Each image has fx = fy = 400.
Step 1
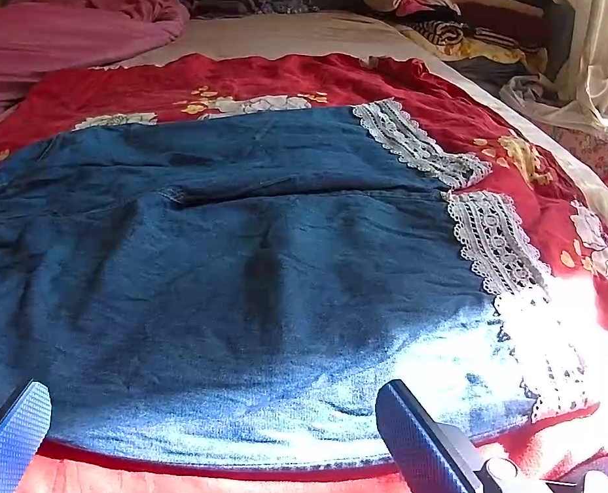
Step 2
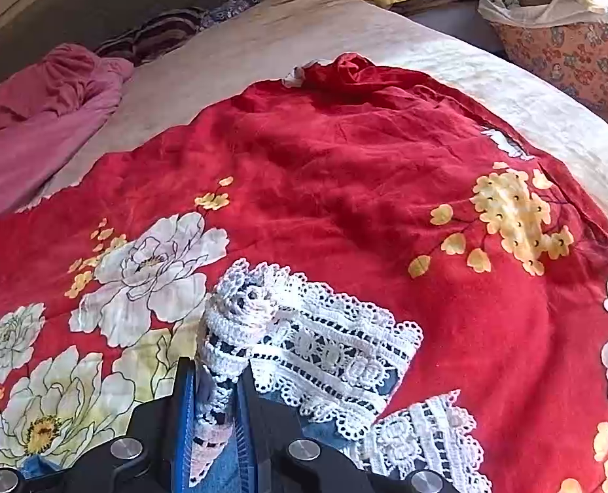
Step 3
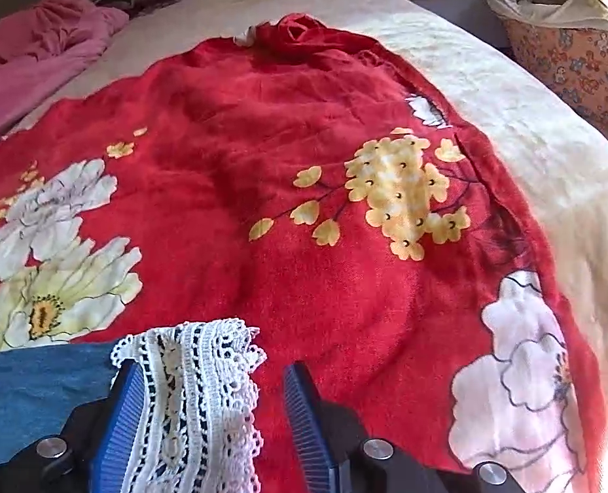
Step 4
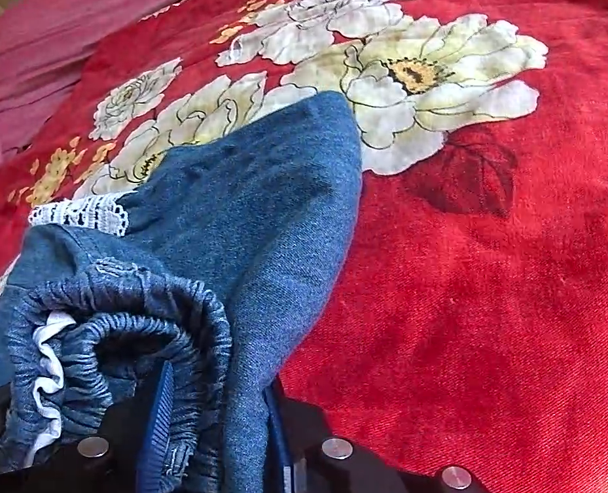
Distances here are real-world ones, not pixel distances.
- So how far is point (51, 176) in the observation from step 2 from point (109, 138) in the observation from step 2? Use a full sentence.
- The distance separating point (51, 176) in the observation from step 2 and point (109, 138) in the observation from step 2 is roughly 6.6 inches.
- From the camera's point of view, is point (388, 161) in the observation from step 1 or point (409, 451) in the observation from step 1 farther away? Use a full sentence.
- Between point (409, 451) in the observation from step 1 and point (388, 161) in the observation from step 1, the greater distance from the camera belongs to point (388, 161) in the observation from step 1.
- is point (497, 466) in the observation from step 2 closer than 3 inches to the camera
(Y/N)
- N.
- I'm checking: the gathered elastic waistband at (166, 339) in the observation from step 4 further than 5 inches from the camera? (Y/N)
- N.
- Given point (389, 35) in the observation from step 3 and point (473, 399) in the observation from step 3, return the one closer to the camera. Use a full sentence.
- Between point (389, 35) in the observation from step 3 and point (473, 399) in the observation from step 3, the one more in the foreground is point (473, 399) in the observation from step 3.
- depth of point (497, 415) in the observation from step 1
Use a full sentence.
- The range from the camera to point (497, 415) in the observation from step 1 is 7.2 inches.
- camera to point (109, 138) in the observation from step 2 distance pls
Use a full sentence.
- Seen from the camera, point (109, 138) in the observation from step 2 lies at a depth of 33.0 inches.
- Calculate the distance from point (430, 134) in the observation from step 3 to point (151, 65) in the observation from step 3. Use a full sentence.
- In the real scene, point (430, 134) in the observation from step 3 and point (151, 65) in the observation from step 3 are separated by 18.9 inches, point to point.
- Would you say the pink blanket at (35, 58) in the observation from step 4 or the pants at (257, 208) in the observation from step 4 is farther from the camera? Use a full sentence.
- Of the two, the pink blanket at (35, 58) in the observation from step 4 and the pants at (257, 208) in the observation from step 4, the farther is the pink blanket.
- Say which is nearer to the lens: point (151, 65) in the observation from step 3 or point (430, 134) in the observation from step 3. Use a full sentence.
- From the camera's viewpoint, the closer of point (151, 65) in the observation from step 3 and point (430, 134) in the observation from step 3 is point (430, 134) in the observation from step 3.
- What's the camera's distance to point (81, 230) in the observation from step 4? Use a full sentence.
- Point (81, 230) in the observation from step 4 appears at a camera distance of 5.7 inches.
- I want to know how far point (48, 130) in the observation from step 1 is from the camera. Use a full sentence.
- Point (48, 130) in the observation from step 1 lies at roughly 16.9 inches from the camera.
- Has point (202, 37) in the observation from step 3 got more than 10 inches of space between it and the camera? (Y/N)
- Y.
